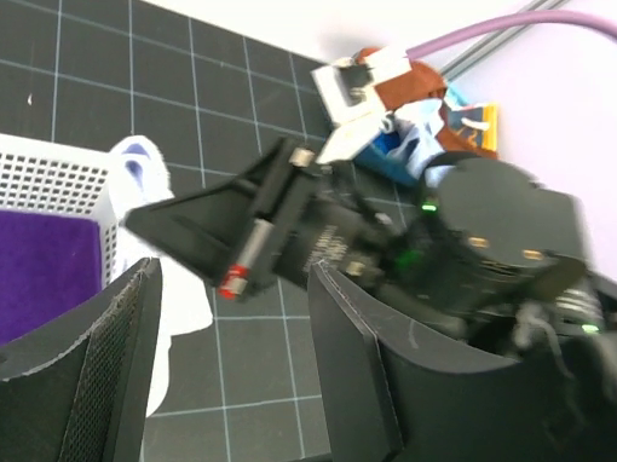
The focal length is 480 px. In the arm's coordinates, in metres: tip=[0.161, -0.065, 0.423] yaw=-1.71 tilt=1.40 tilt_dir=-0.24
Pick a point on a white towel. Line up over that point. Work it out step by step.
White towel: at (138, 182)
Where the gripper would land: (25, 407)
Gap right in the image ≈ 0.006 m
Gap up in the image ≈ 0.113 m
Image right, in the arm's axes = (cos(yaw), sin(yaw)) = (cos(-1.71), sin(-1.71)) = (-0.139, -0.990)
Image up, in the arm's axes = (-sin(yaw), cos(yaw)) = (0.990, -0.139)
Move = gap right × image right + gap up × image up = 0.006 × (-0.139, -0.990) + 0.113 × (0.990, -0.139) = (0.111, -0.022) m
Goal = tip + move = (0.161, -0.065) + (0.111, -0.022) = (0.272, -0.087) m
Length of the move = √(0.111² + (-0.022)²) = 0.113 m
Lined up already (within 0.02 m)? 0.113 ≥ 0.02, so no
